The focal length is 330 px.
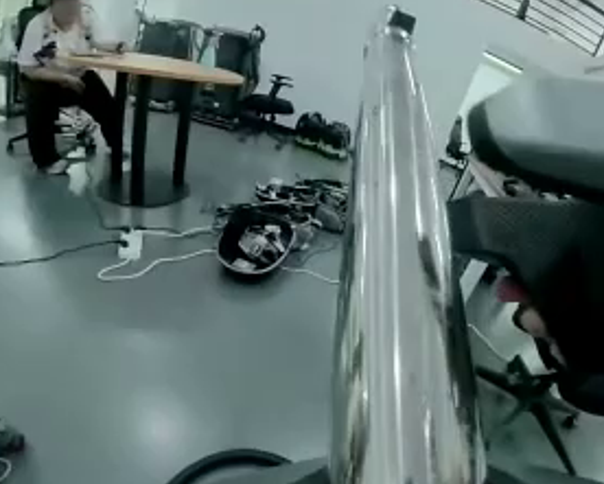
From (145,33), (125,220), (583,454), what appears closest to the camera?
(583,454)

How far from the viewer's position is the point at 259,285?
1520mm

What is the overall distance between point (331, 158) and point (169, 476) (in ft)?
11.608

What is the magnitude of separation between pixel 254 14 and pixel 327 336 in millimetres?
3917

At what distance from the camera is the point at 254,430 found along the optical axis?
35.60 inches

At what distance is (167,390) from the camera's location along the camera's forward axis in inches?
38.24

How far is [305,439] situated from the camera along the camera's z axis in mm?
902

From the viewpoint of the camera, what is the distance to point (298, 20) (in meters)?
3.611

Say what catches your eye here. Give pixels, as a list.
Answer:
- wand [401,292]

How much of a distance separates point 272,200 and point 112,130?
3.675 ft

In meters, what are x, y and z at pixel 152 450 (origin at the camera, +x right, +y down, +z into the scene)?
(-0.436, 0.534, 0.792)

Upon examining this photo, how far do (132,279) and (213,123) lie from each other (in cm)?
282.7

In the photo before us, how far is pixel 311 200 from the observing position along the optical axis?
2.180 meters

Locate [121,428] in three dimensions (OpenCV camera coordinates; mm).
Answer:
(-534, 489, 830)

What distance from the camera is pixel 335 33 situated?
3.586m

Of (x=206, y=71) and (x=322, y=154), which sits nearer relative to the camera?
(x=206, y=71)

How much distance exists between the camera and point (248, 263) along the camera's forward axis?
1.552 m

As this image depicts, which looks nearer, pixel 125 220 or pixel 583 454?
pixel 583 454
